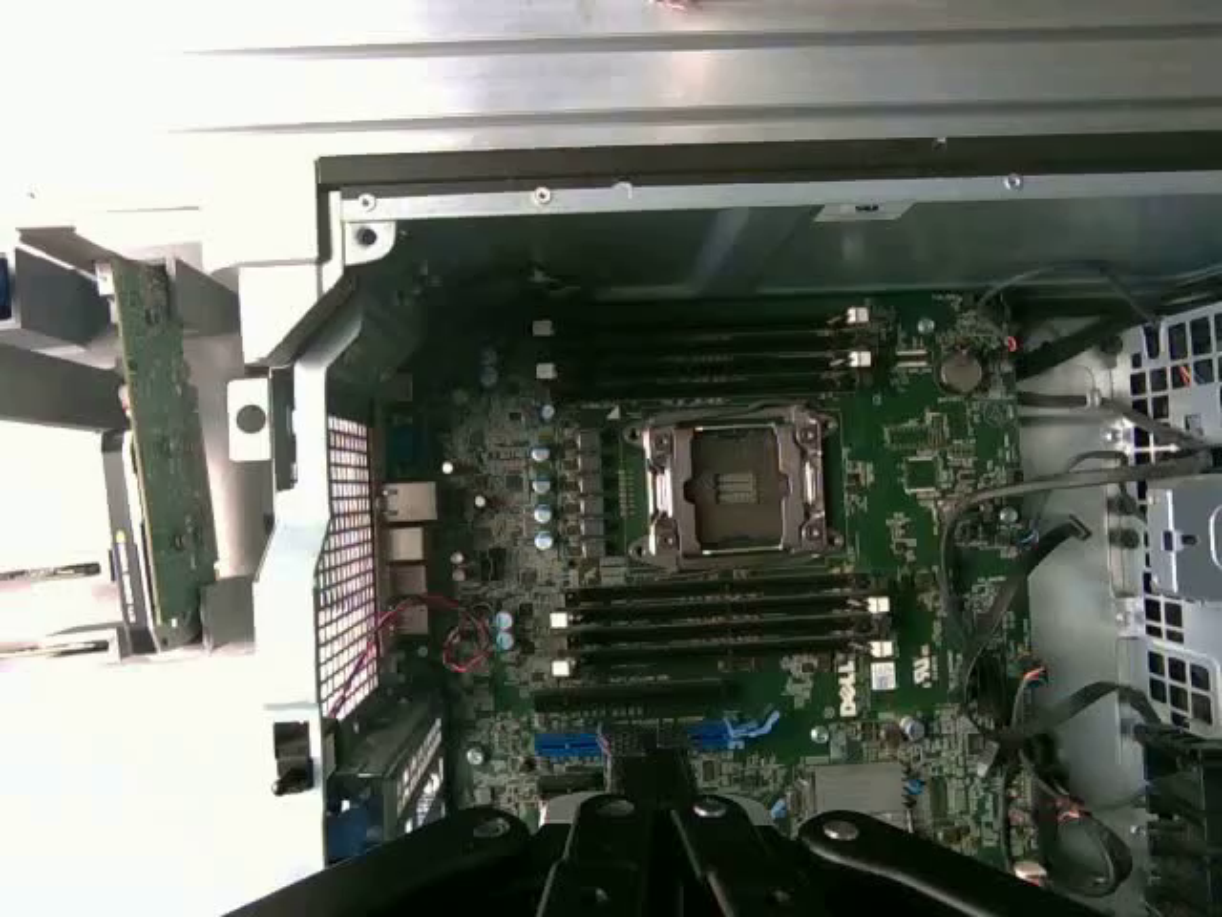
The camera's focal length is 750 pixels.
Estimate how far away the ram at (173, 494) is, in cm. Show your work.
True size ≈ 16.4 cm
Endpoints: (145, 263), (191, 642)
Size in the image = √((191 - 145)² + (642 - 263)²) = 382 px
Distance = focal length × true size / size in the image = 750 × 16.4 / 382 = 32.2 cm
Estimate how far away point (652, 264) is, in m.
0.314
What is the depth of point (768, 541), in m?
0.361
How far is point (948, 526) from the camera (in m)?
0.354
